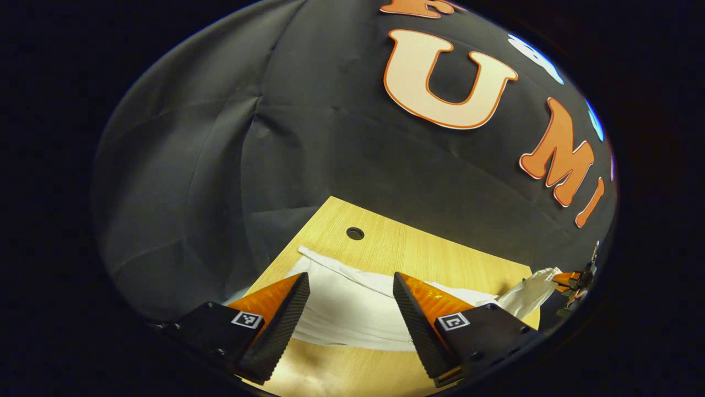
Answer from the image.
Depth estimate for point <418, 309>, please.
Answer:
approx. 9.0 cm
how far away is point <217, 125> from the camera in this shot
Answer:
approx. 33.7 cm
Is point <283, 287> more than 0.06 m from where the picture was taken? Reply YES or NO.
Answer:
YES
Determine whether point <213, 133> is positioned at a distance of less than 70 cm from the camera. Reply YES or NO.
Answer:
YES
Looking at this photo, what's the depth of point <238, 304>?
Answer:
approx. 8.1 cm
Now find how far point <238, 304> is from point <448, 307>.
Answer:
approx. 13.9 cm
